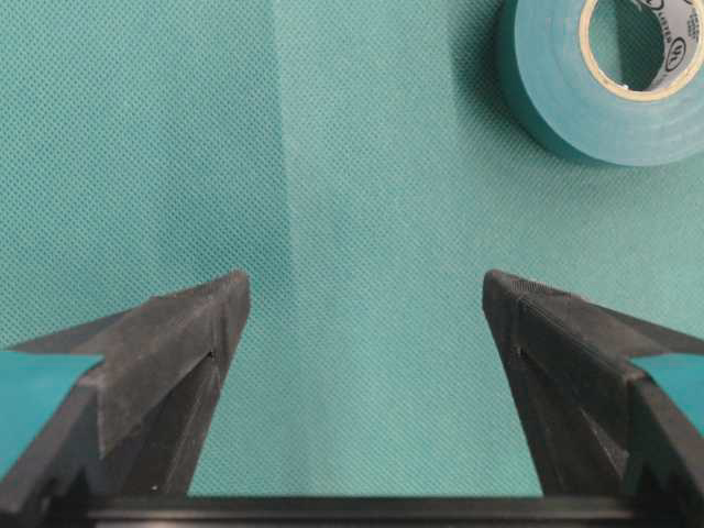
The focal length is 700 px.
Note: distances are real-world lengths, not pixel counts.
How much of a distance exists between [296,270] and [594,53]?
0.112 meters

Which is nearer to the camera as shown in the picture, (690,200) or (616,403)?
(616,403)

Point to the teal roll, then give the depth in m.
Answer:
(601, 77), 0.195 m

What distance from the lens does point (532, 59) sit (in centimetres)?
19.2

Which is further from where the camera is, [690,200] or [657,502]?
[690,200]

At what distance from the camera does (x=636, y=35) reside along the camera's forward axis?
0.213 meters

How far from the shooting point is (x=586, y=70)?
194 millimetres

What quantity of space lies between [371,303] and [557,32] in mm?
93

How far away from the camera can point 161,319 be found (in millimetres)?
124

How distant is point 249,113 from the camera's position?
0.202m

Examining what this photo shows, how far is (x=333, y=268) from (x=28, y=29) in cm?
10.9

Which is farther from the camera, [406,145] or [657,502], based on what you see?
[406,145]

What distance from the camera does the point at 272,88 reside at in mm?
203

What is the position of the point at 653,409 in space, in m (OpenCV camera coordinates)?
(0.038, 0.018, 0.085)

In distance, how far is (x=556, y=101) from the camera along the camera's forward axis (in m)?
0.194

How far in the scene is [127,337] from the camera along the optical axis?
113mm

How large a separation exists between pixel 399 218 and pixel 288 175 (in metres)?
0.035

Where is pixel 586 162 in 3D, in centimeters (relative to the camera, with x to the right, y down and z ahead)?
(7.2, -2.8, 20.4)
